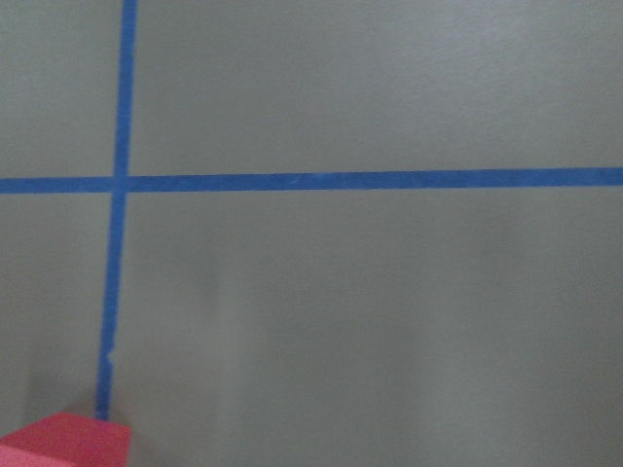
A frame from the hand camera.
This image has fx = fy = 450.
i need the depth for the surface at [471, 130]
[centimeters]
25.1 cm.
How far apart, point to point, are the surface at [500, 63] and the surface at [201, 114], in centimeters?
17.5 cm.
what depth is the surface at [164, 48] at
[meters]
0.278 m.
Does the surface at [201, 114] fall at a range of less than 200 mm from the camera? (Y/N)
N.
